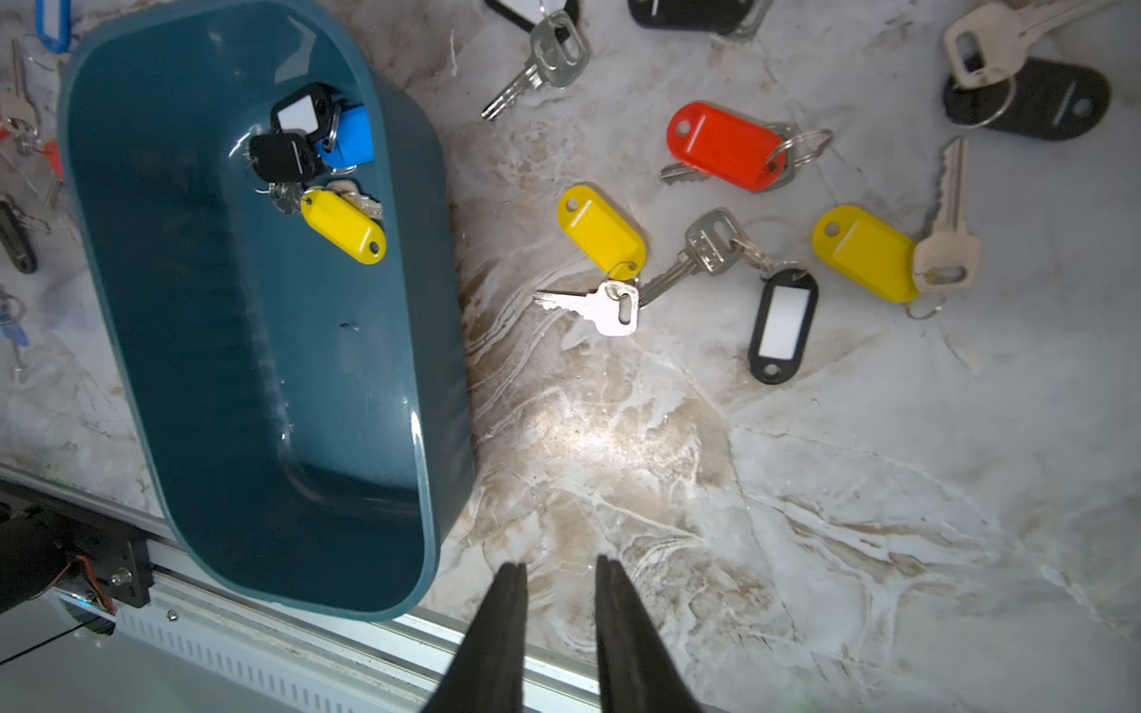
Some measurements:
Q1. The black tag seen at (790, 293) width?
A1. Approximately 0.9 in.

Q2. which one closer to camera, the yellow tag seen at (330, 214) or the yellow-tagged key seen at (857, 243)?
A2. The yellow-tagged key.

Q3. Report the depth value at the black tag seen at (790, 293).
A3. Approximately 6.8 in.

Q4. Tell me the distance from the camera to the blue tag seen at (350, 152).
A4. Approximately 7.9 in.

